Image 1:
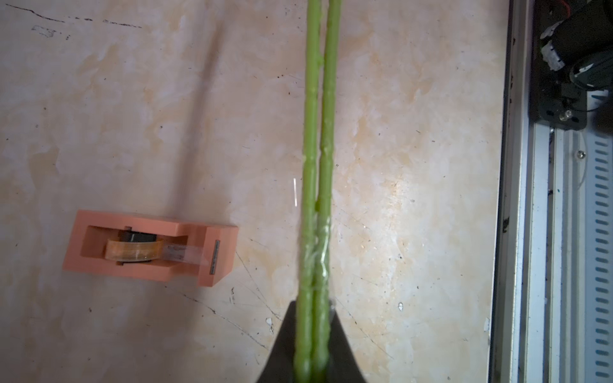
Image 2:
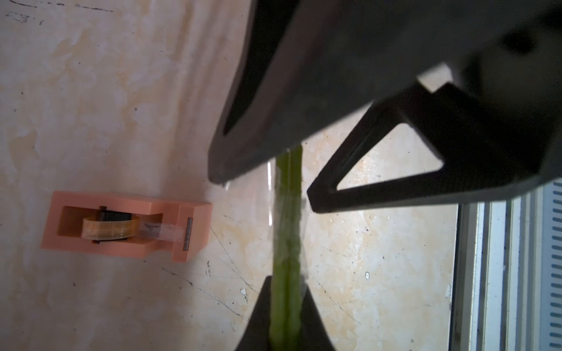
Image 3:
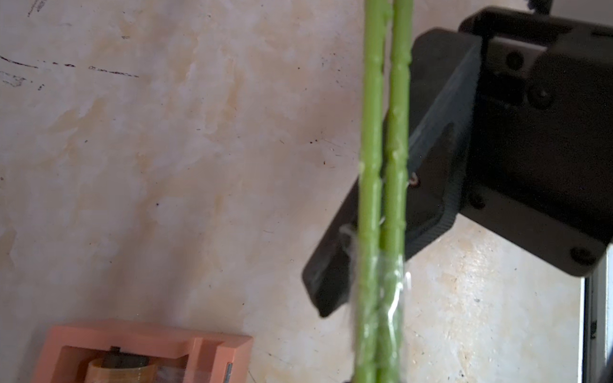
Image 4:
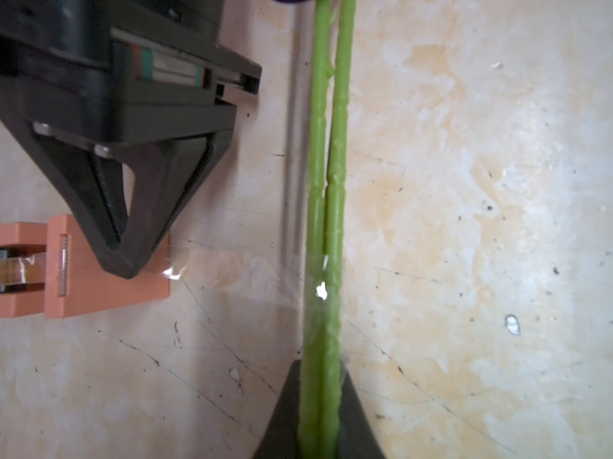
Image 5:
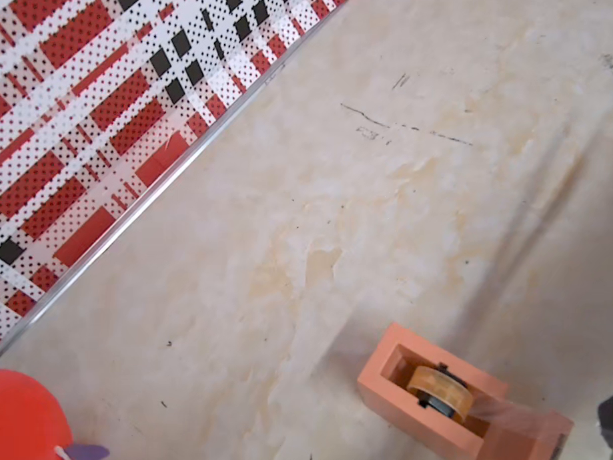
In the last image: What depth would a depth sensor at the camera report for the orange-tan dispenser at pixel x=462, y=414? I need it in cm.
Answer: 23.9 cm
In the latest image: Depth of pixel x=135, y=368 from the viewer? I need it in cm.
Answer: 37.0 cm
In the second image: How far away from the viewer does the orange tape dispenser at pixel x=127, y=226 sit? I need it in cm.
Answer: 16.2 cm
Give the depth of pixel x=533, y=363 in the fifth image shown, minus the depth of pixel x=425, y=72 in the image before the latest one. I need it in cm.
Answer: 17.1 cm
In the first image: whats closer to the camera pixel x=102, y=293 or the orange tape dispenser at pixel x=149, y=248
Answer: the orange tape dispenser at pixel x=149, y=248
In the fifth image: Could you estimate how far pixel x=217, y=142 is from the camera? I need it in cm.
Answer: 49.7 cm
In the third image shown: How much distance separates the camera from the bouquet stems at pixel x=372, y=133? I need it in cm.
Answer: 6.8 cm
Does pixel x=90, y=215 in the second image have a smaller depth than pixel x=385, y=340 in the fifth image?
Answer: yes
